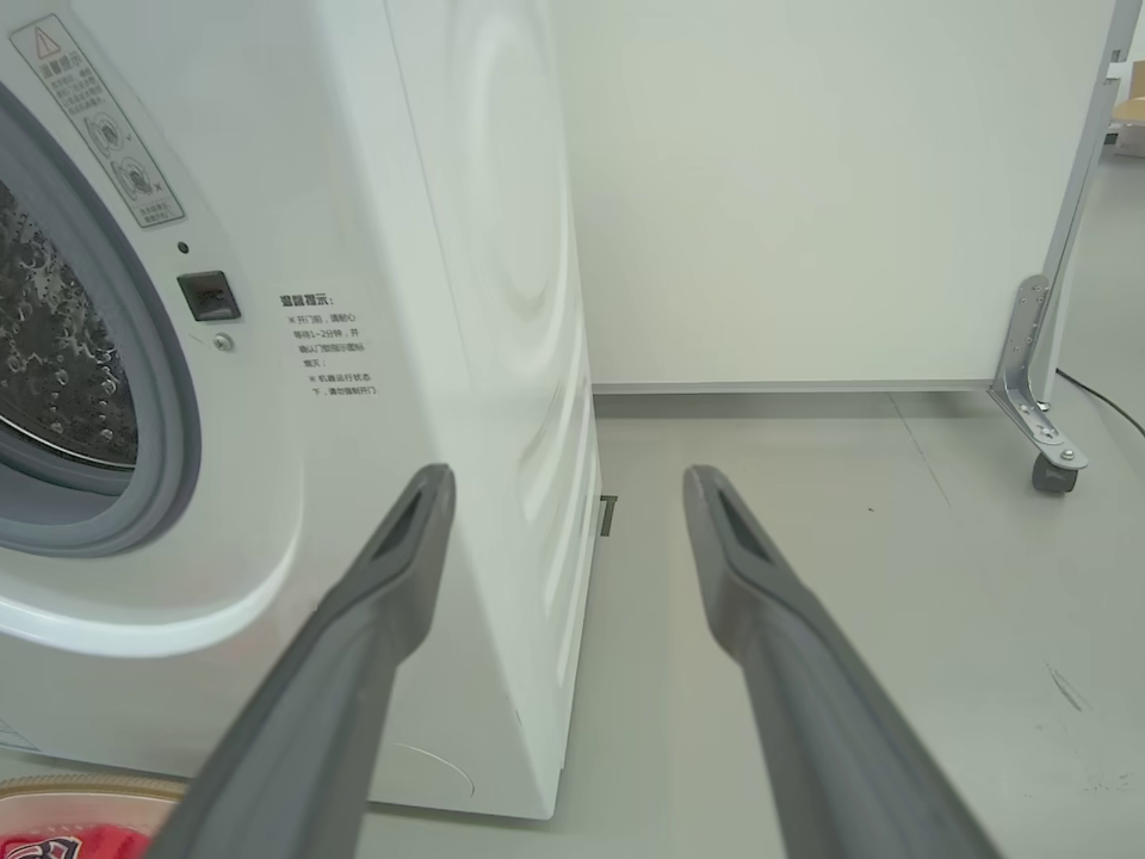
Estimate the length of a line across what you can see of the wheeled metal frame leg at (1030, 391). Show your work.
Real size ≈ 26.5 cm
Edges: (1013, 310), (1052, 492)
Apparent size = sqrt((1052 - 1013)^2 + (492 - 310)^2) = 186 px
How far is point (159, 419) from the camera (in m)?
0.309
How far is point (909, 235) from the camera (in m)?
0.779
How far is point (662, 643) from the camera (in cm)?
66.9
